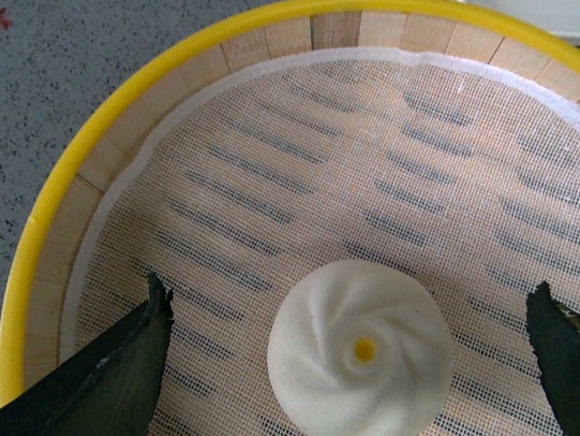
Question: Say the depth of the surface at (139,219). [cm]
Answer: around 15.8 cm

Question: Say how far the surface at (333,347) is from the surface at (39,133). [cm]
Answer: around 18.2 cm

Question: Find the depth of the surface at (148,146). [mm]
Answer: around 159 mm

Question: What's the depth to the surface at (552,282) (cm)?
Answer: around 14.9 cm

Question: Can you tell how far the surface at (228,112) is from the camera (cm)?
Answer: around 17.0 cm

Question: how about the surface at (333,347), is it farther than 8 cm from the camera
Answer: yes

